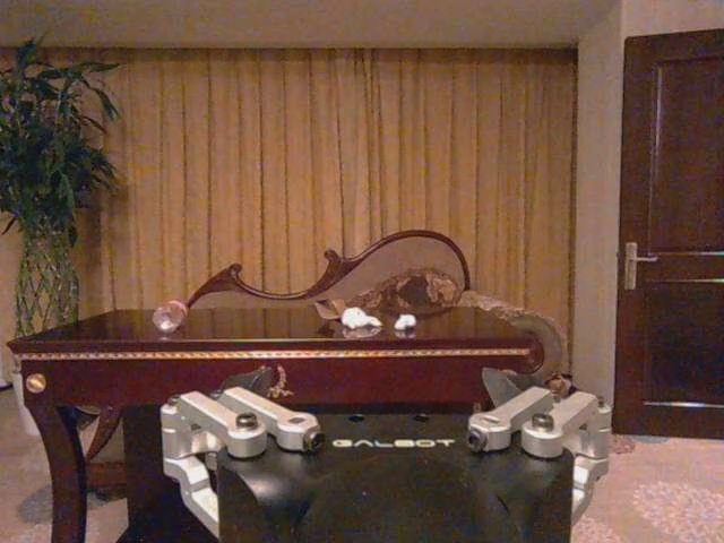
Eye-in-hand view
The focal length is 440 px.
the spot at pixel (600, 118) distance from the spot at pixel (153, 403) (cm):
263
the spot at pixel (393, 213) distance from the spot at pixel (654, 341) (cm):
172
the spot at pixel (376, 294) distance from the spot at pixel (235, 26) (cm):
181
the spot at pixel (393, 213)-the spot at pixel (153, 403) closer to camera:
spot at pixel (153, 403)
farther from camera (the spot at pixel (654, 341) vs the spot at pixel (371, 128)):
spot at pixel (371, 128)
measured depth of the spot at pixel (376, 294) (cm):
236
